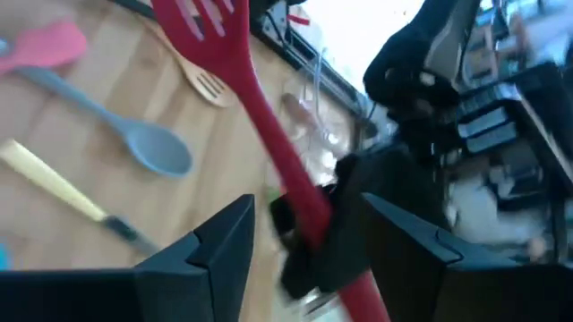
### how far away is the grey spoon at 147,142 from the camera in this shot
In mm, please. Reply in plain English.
Approximately 352 mm.

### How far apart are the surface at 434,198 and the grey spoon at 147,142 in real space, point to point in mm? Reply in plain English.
Roughly 320 mm.

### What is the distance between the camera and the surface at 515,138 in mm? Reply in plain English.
Its depth is about 137 mm.

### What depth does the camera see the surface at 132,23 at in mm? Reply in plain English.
It's 390 mm away.

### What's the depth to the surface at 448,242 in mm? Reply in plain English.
The camera is 69 mm from the surface at 448,242.

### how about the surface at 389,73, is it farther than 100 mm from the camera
Yes

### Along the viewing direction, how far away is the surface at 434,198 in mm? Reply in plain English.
Roughly 146 mm from the viewpoint.

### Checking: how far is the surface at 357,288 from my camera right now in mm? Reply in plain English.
Close to 128 mm.

